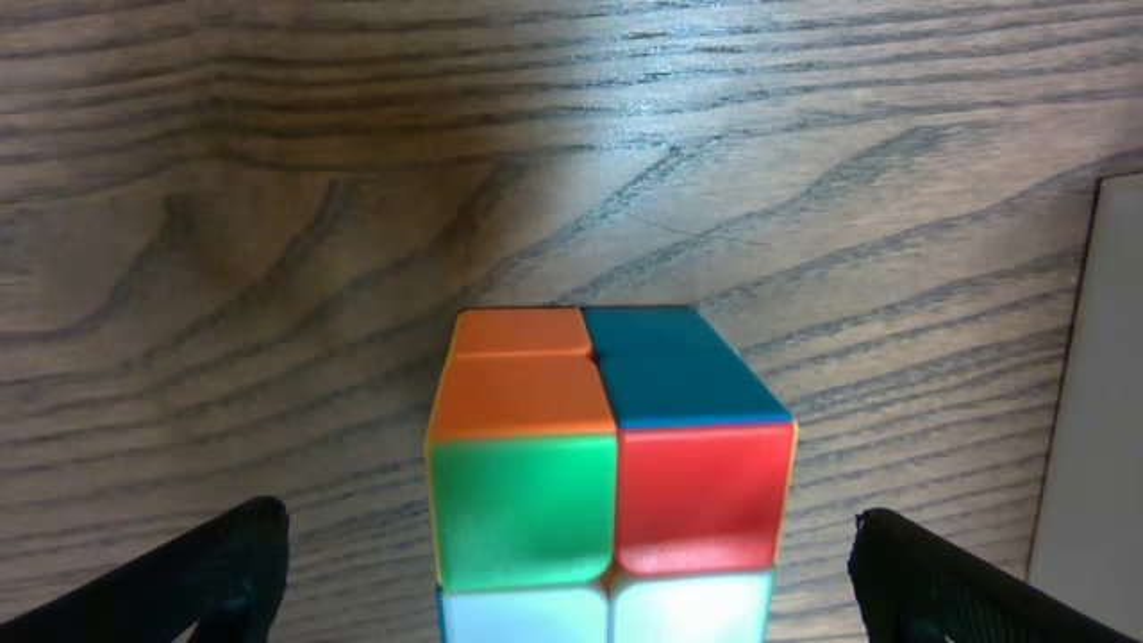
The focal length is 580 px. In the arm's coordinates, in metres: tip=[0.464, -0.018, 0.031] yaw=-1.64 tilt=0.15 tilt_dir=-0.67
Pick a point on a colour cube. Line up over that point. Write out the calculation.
Colour cube: at (609, 443)
Going straight down, the gripper lands at: (568, 528)
Offset right in the picture ≈ 0.004 m
Offset up in the picture ≈ 0.022 m
Picture right, in the arm's axes = (cos(yaw), sin(yaw)) = (cos(-1.64), sin(-1.64)) = (-0.069, -0.998)
Picture up, in the arm's axes = (-sin(yaw), cos(yaw)) = (0.998, -0.069)
Move = offset right * picture right + offset up * picture up = 0.004 * (-0.069, -0.998) + 0.022 * (0.998, -0.069) = (0.022, -0.006) m
Target = tip + move = (0.464, -0.018) + (0.022, -0.006) = (0.486, -0.024) m
Distance to move = sqrt(0.022^2 + (-0.006)^2) = 0.023 m
Lined up before moving (within 0.02 m)? 0.023 >= 0.02, so no
